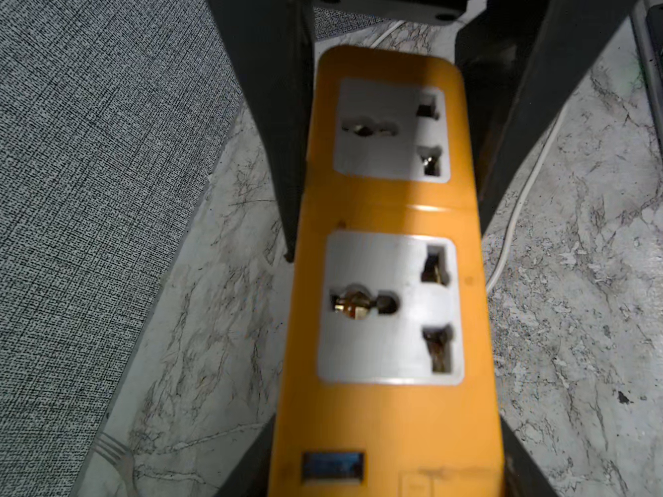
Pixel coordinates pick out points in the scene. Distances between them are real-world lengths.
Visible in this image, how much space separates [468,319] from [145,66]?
0.713 m

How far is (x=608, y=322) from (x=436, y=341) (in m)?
0.322

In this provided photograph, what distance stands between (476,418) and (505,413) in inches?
11.41

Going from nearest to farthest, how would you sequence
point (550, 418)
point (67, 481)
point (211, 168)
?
point (550, 418) < point (67, 481) < point (211, 168)

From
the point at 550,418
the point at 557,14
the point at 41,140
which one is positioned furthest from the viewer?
the point at 41,140

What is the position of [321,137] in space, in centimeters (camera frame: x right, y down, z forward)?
(-0.2, -2.6, 8.4)

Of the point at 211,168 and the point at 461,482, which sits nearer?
the point at 461,482

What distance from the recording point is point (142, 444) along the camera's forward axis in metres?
0.463

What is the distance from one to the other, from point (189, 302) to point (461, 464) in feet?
1.739

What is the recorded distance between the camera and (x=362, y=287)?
0.072m

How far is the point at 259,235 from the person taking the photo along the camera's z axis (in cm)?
53.3

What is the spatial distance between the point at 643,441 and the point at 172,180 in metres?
0.741

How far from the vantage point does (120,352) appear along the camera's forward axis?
554mm

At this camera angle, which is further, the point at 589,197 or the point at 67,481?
the point at 67,481

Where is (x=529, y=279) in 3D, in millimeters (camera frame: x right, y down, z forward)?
(211, 31, 330)

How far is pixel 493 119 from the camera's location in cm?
7.9

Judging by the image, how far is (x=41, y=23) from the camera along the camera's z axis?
19.81 inches

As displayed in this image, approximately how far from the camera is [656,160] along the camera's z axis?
316mm

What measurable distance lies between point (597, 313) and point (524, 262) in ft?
0.259

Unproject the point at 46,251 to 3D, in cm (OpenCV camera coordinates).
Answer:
(-40.6, 0.3, 54.6)

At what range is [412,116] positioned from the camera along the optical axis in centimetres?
8.4

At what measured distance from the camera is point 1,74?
1.576ft
